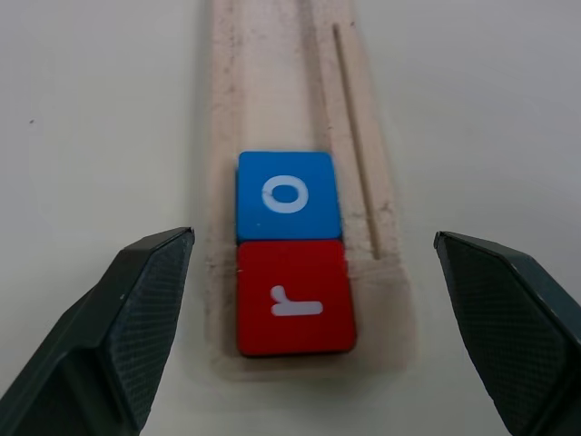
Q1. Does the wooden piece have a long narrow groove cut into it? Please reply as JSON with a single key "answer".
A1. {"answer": "yes"}

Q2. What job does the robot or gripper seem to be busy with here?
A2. Handling blocks in a wooden holder

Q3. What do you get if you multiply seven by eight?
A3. 56

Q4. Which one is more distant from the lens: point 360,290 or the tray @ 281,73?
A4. I think the tray @ 281,73.

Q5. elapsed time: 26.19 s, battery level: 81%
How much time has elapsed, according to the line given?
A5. 26.19 s

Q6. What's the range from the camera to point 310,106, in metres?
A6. 0.137 m from the camera.

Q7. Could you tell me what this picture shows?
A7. Two dark gripper fingers reach toward a wooden holder on a pale surface, with a blue block and a red block sitting in its channel.

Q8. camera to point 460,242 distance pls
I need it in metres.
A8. I'd say 0.090 m.

